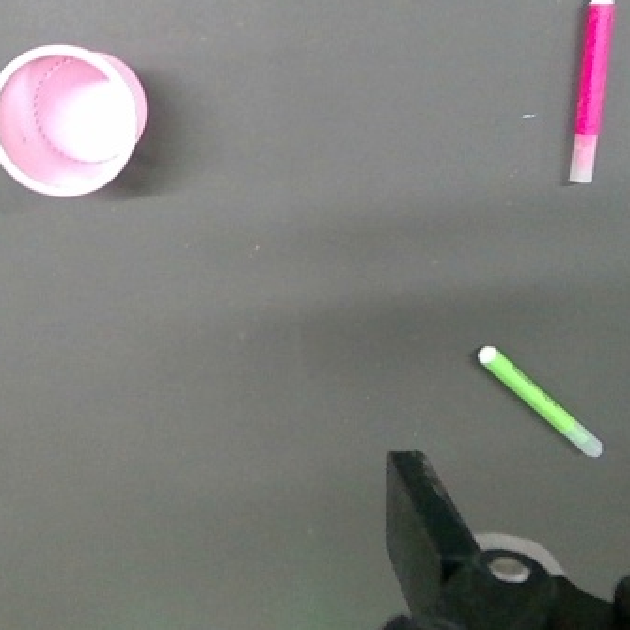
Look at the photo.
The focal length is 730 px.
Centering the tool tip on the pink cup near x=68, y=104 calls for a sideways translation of 10.1cm left.
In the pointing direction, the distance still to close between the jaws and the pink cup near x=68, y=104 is 37.5cm.
